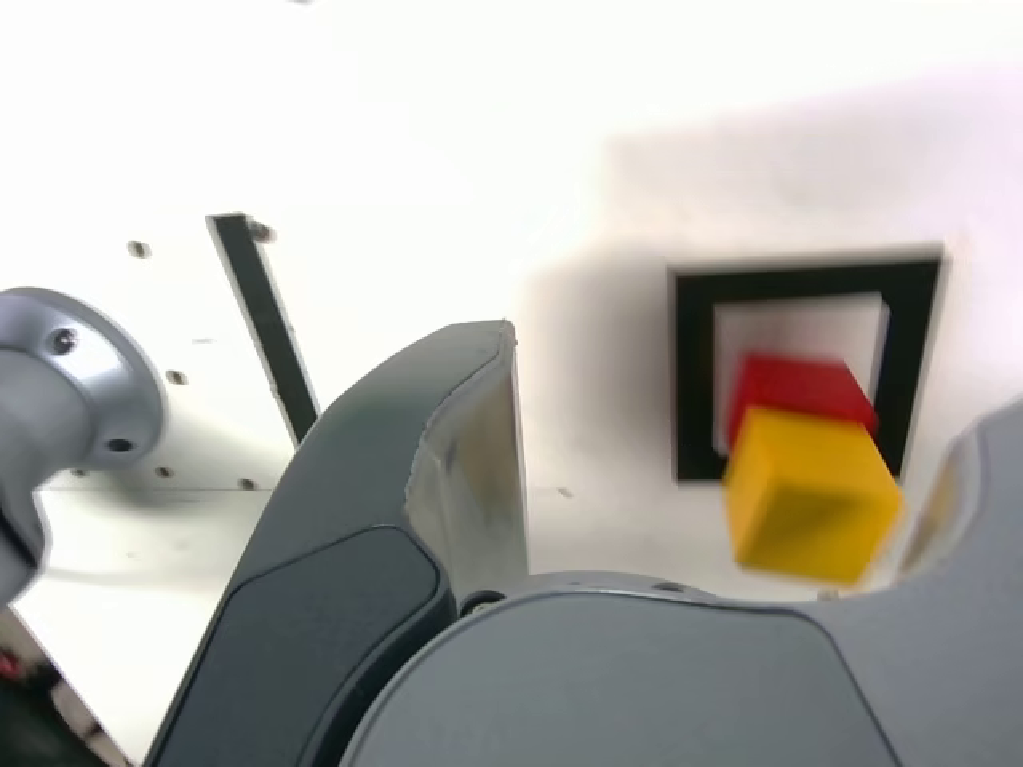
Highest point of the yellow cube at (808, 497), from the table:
8.1 centimeters.
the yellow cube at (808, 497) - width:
5.9 centimeters.
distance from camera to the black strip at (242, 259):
27.3 centimeters.
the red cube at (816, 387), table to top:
3.8 centimeters.
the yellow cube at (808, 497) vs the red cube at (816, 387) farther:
The red cube.
